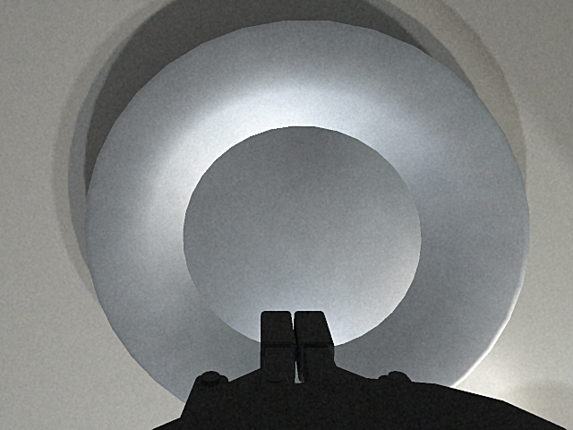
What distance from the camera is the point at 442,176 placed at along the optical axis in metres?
0.240

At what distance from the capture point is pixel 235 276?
0.268 meters

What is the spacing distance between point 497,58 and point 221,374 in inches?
8.86

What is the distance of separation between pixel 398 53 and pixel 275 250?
119mm

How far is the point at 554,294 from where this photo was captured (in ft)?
0.872

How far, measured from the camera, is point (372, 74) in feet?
0.730

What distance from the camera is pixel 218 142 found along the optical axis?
244mm

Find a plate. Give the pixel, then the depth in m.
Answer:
(307,208), 0.254 m

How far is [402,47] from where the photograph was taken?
214mm

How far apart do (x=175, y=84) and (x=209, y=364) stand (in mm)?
159

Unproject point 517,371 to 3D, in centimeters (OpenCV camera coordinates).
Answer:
(13.5, 9.2, 28.1)

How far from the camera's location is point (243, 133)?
243mm

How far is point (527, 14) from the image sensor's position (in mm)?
226

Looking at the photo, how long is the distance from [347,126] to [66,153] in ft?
0.505

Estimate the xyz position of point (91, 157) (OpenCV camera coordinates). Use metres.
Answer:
(-0.107, -0.032, 0.256)
